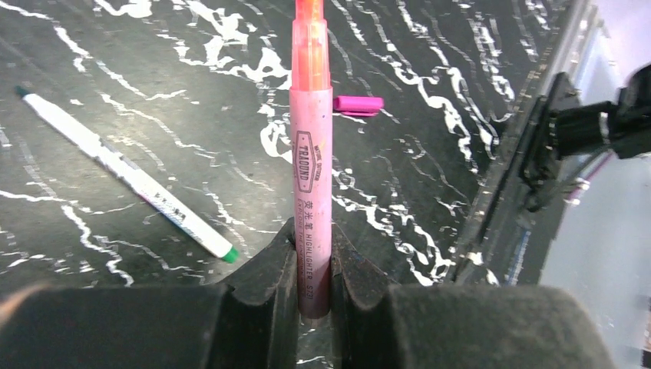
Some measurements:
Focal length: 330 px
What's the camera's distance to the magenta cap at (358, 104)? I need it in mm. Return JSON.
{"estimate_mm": 255}

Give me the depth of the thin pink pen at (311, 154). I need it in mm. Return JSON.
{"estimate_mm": 88}

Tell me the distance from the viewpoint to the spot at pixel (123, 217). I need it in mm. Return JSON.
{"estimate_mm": 175}

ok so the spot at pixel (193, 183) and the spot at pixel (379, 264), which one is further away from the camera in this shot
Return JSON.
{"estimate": "spot at pixel (379, 264)"}

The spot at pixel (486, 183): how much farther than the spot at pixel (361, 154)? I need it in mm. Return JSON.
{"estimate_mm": 91}

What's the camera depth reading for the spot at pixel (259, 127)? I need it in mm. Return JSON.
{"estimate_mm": 221}

